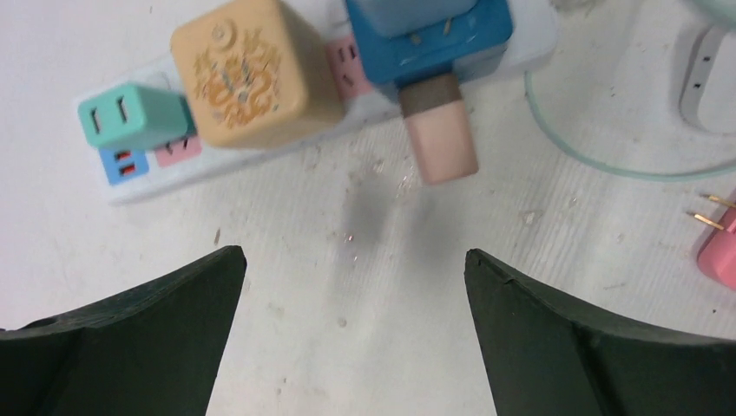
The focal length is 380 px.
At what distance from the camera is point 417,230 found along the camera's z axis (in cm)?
24.4

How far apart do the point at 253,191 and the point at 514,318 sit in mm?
208

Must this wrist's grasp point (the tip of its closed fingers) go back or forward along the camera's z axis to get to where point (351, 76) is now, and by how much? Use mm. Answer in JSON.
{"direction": "forward", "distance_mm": 58}

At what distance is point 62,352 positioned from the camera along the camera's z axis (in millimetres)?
62

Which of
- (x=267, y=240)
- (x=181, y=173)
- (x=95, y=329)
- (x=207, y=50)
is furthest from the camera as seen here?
(x=267, y=240)

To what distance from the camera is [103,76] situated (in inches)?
10.97

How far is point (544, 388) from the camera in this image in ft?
0.266

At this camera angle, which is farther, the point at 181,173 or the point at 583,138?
the point at 181,173

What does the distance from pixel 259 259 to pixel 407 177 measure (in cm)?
12.1

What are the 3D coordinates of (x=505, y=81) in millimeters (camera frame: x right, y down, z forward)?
(83, -78, 222)

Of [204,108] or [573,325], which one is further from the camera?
[204,108]

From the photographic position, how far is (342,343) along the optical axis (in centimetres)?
26.5

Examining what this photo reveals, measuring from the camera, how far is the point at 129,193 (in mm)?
256

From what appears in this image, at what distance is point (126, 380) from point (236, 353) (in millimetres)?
223

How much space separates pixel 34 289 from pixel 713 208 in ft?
1.626

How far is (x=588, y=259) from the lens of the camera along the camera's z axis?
0.225 metres

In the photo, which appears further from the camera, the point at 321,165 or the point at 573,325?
the point at 321,165

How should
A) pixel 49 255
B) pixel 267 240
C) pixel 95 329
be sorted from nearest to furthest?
pixel 95 329 < pixel 267 240 < pixel 49 255

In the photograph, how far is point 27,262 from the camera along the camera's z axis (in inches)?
12.40

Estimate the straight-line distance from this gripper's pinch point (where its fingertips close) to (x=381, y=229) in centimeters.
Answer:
10.1

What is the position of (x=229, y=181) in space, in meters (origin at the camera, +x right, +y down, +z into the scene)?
(-0.097, -0.022, 0.268)

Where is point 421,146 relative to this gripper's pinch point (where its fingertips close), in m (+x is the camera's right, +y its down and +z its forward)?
(0.029, -0.046, 0.014)

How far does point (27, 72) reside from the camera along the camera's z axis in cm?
29.2

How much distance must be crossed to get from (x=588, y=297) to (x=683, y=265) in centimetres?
5.4

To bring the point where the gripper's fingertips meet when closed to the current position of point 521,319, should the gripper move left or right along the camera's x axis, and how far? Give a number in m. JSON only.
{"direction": "right", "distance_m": 0.044}

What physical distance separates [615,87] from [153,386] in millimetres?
254

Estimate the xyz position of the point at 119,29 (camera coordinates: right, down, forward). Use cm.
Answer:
(-18.0, -13.4, 27.1)
